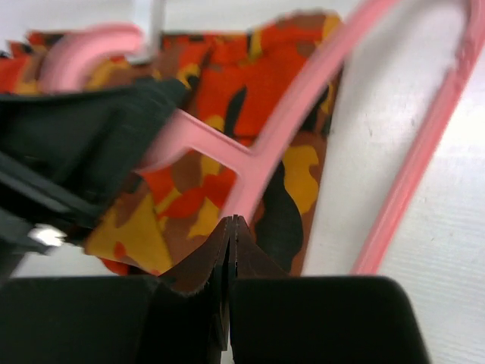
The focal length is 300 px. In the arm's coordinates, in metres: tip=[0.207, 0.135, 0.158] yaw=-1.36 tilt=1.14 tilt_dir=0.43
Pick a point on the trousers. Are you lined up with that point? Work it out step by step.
Trousers: pixel (227, 91)
Going straight down, the gripper lands at: (289, 231)
Offset right in the picture ≈ -0.058 m
Offset up in the picture ≈ 0.136 m
Picture right, in the arm's axes = (cos(yaw), sin(yaw)) = (cos(-1.36), sin(-1.36)) = (0.209, -0.978)
Picture up, in the arm's axes = (-sin(yaw), cos(yaw)) = (0.978, 0.209)
Move = offset right * picture right + offset up * picture up = -0.058 * (0.209, -0.978) + 0.136 * (0.978, 0.209) = (0.121, 0.085) m
Target = tip + move = (0.207, 0.135) + (0.121, 0.085) = (0.328, 0.220) m
Distance to move = sqrt(0.121^2 + 0.085^2) = 0.148 m
Lined up (within 0.02 m)? 0.148 >= 0.02, so no
